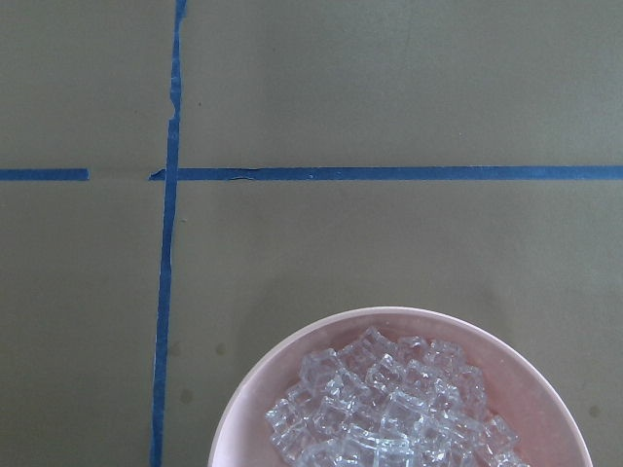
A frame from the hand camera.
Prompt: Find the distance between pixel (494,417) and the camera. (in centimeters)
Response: 29.0 centimeters

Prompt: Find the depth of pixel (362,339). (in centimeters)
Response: 29.0 centimeters

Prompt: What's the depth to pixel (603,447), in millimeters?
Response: 315 millimeters

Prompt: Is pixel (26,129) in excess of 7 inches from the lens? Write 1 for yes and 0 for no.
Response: 1

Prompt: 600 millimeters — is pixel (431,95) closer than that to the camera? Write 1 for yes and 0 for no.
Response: 1

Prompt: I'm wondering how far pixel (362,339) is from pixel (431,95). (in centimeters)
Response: 19.4 centimeters

